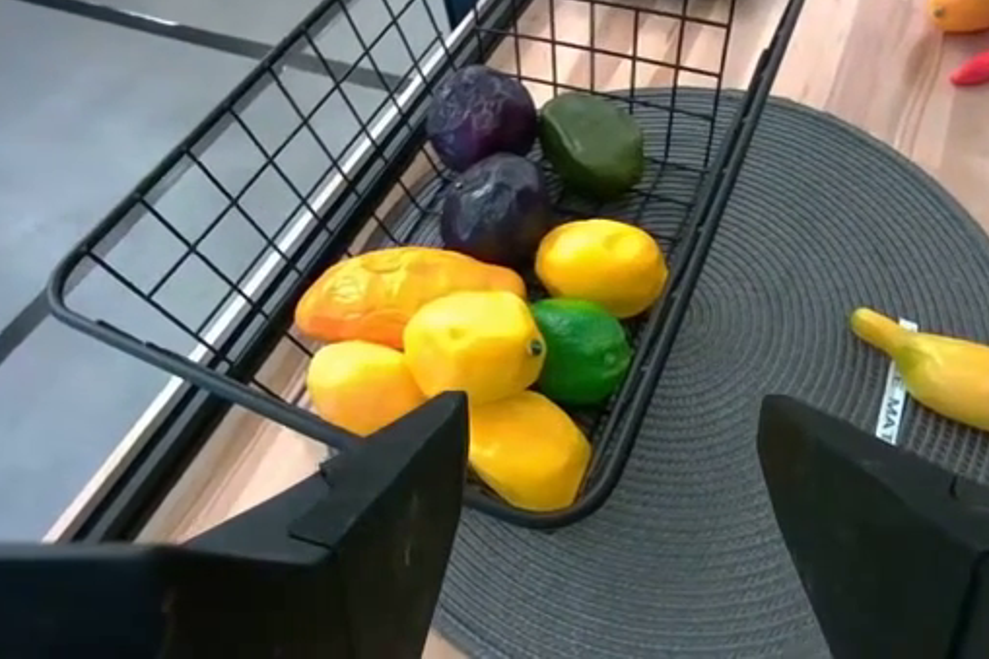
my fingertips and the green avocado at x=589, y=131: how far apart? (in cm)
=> Approx. 29.6 cm.
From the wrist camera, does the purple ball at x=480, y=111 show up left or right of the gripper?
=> Left.
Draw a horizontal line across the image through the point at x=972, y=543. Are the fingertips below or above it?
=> Above.
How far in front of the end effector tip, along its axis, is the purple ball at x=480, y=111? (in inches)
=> Approx. 11.0 in.
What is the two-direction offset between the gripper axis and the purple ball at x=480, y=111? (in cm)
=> Left by 6.2 cm, up by 4.2 cm.
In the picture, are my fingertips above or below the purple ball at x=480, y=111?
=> Below.
